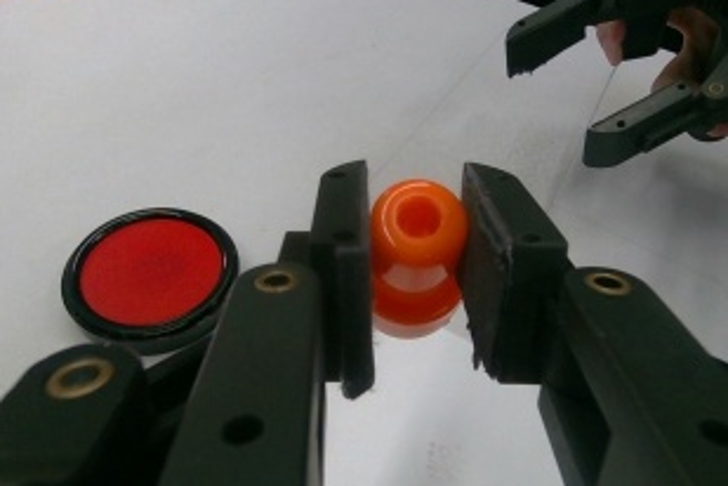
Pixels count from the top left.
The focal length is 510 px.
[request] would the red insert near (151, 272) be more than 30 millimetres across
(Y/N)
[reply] Y
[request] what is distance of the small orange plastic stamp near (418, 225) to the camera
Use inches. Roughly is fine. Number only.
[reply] 4
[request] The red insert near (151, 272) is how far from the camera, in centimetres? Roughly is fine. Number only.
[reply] 21
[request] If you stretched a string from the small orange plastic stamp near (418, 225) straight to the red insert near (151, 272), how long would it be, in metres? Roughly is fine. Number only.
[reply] 0.15
